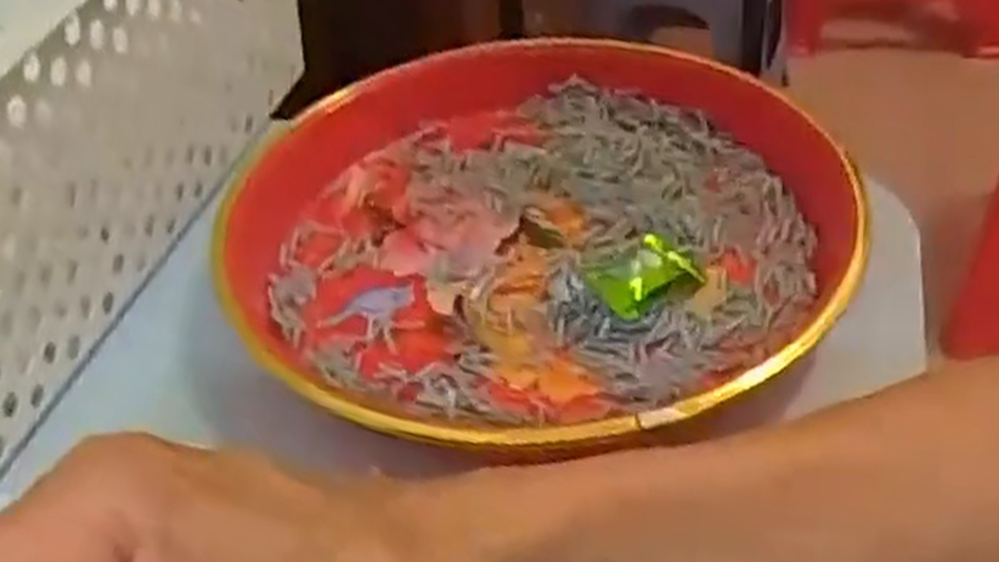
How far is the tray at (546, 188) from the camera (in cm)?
40.2
